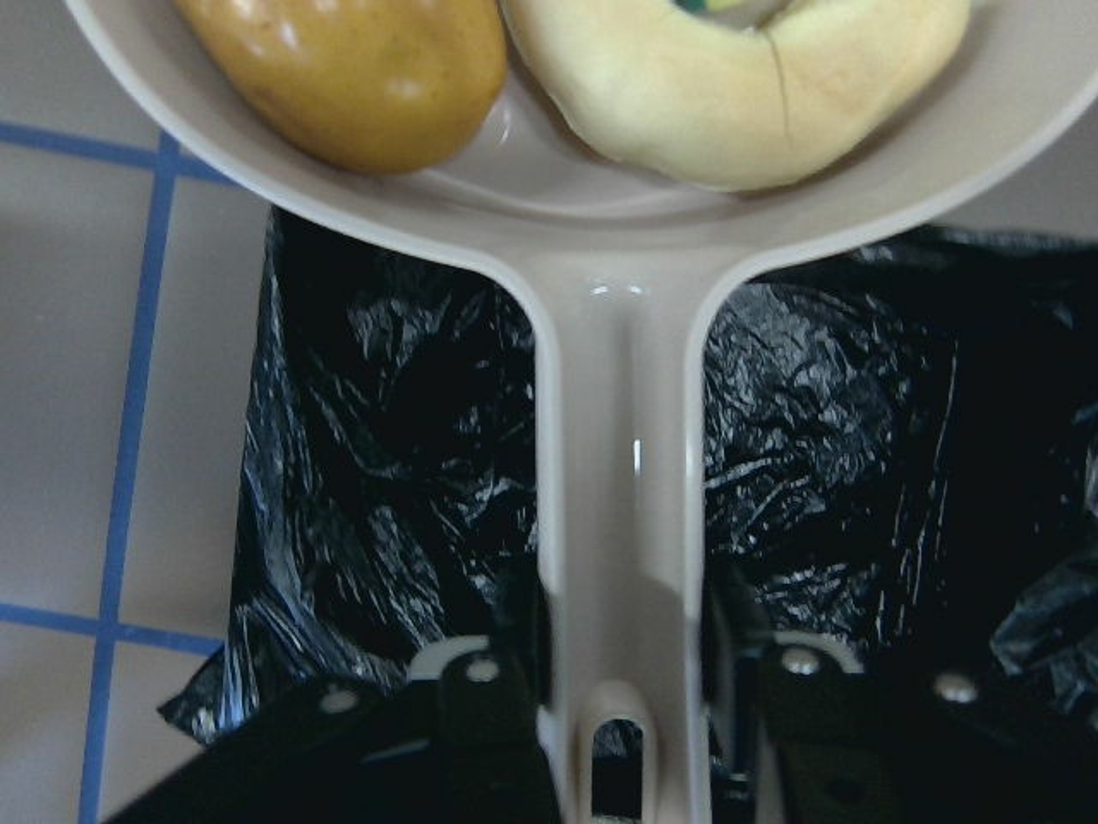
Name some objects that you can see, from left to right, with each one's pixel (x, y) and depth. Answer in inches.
1. peeled yellow fruit: [366, 86], 7.2 in
2. peeled yellow fruit: [661, 86], 7.2 in
3. black plastic bag: [899, 431], 12.6 in

